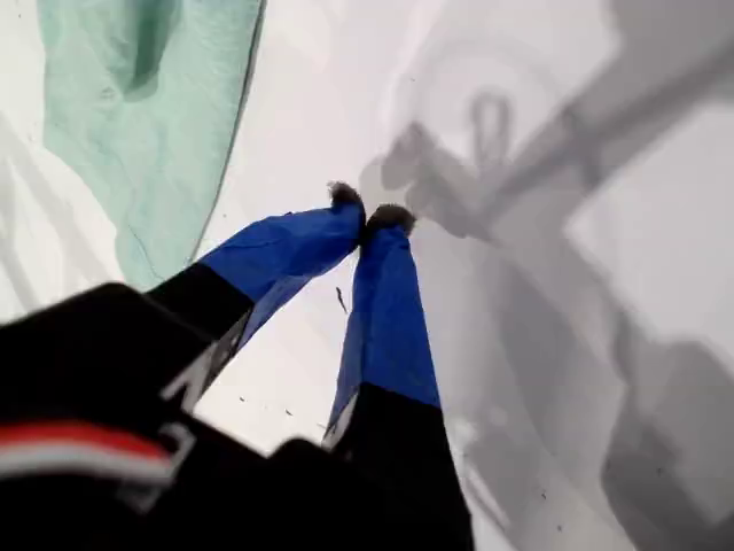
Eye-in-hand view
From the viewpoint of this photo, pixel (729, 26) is 12 centimetres away.
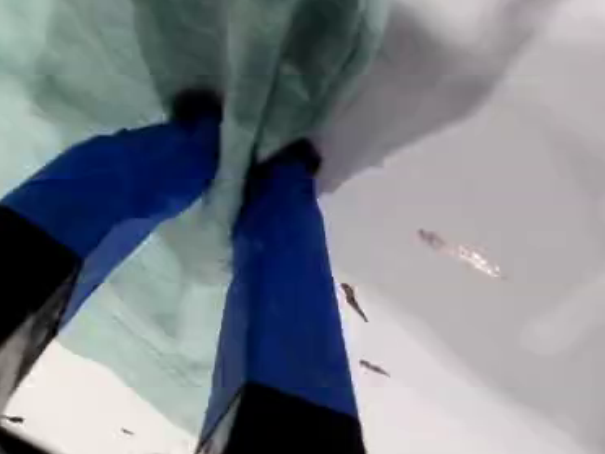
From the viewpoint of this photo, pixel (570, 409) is 17 centimetres away.
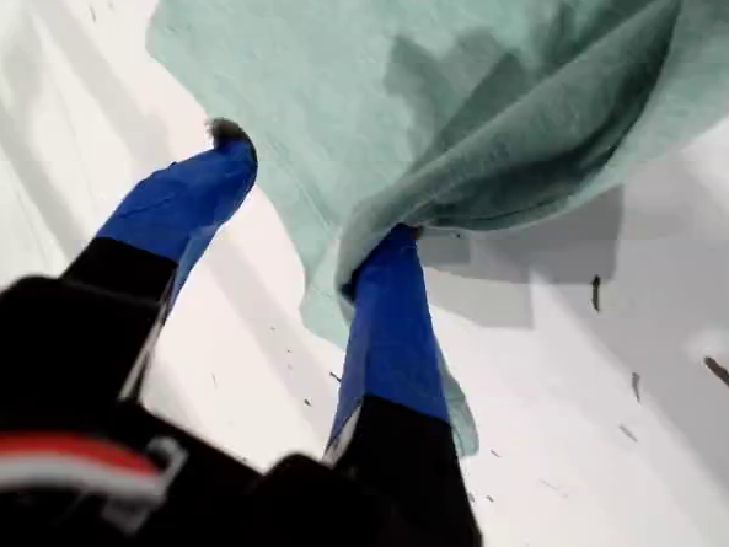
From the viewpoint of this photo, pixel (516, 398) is 24 centimetres away.
